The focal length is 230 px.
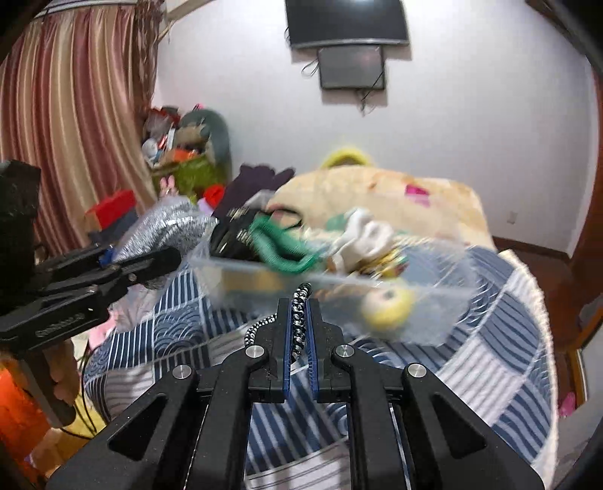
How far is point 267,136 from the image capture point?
153.2 cm

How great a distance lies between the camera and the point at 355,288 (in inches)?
6.22

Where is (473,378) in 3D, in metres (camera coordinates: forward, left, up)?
(0.127, -0.148, -0.106)

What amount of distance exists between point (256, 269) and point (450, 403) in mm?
160

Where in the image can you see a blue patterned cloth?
[490, 339]

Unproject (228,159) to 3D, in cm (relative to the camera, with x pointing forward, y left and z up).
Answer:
(167.6, 51.9, 71.4)

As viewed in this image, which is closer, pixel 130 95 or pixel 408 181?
pixel 408 181

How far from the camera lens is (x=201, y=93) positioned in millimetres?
1454

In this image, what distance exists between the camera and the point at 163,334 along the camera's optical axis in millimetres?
234

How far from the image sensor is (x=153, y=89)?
1.452m

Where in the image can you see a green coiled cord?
[282,247]

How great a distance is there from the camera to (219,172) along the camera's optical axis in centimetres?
167.0

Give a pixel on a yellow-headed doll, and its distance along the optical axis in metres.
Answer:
(386, 305), 0.159 metres

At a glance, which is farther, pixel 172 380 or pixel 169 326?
pixel 169 326

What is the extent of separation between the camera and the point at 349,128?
1313 mm

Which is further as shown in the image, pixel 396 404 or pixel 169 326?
pixel 169 326

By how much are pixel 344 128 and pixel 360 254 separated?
140.7 cm

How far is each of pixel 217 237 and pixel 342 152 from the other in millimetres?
1389

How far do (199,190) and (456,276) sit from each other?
132.2 centimetres

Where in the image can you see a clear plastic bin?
[414,297]

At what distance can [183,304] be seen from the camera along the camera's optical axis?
0.273 metres
